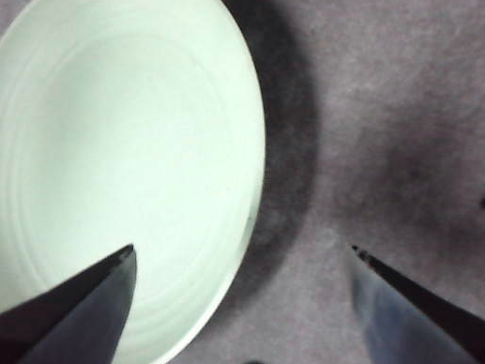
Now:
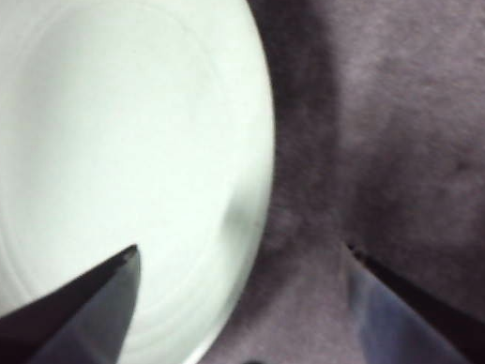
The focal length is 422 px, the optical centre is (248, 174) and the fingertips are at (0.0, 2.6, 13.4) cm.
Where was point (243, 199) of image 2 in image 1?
[239, 202]
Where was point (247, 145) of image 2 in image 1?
[243, 157]
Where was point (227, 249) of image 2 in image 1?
[224, 242]
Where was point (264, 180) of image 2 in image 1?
[256, 184]
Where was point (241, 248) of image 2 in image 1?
[236, 241]
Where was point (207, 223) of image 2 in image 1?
[208, 222]
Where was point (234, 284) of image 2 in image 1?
[229, 272]
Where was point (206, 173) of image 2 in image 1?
[208, 179]
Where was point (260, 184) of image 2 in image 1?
[252, 187]
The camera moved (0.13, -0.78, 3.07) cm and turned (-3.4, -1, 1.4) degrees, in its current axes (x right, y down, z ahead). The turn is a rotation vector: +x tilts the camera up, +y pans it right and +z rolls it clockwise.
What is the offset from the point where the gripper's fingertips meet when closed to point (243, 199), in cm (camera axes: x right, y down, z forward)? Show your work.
Match in image 1: (239, 202)
Lens distortion: small
Corrected for the turn = (239, 202) rotated by (3.4, 1, -1.4) degrees = (247, 177)
Parallax in y = 177 − 199 = -22 px
Pixels from centre = 177 − 174 = 3 px
Depth = (focal length × move down − pixels from centre × move ahead) / parallax = (422 × (-0.78) − 3 × 3.07) / (-22) = (-329.16 − 9.21) / (-22) = -338.37 / (-22) = 15.4 cm
Right of the camera = (x − centre x) × depth / focal length = (243 − 248) × 15.4 / 422 = -0.2 cm
Down from the camera = (y − centre y) × depth / focal length = (199 − 174) × 15.4 / 422 = 0.9 cm
From the fingertips = (right, down, depth) − fingertips = (-0.2, 0.9, 15.4) − (0.0, 2.6, 13.4) = (-0.2, -1.7, 2.0) cm
Would closing now pinch that exact spot? no
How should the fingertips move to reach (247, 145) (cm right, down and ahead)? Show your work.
Match in image 1: (243, 157)
Lens distortion: small
Corrected for the turn = (243, 157) rotated by (3.4, 1, -1.4) degrees = (250, 132)
Parallax in y = 132 − 145 = -13 px
Pixels from centre = 132 − 174 = -42 px
Depth = (focal length × move down − pixels from centre × move ahead) / parallax = (422 × (-0.78) − (-42) × 3.07) / (-13) = (-329.16 − (-128.94)) / (-13) = -200.22 / (-13) = 15.4 cm
Right of the camera = (x − centre x) × depth / focal length = (247 − 248) × 15.4 / 422 = 0.0 cm
Down from the camera = (y − centre y) × depth / focal length = (145 − 174) × 15.4 / 422 = -1.1 cm
From the fingertips = (right, down, depth) − fingertips = (0.0, -1.1, 15.4) − (0.0, 2.6, 13.4) = (0.0, -3.7, 2.0) cm
Would closing now pinch that exact spot? no
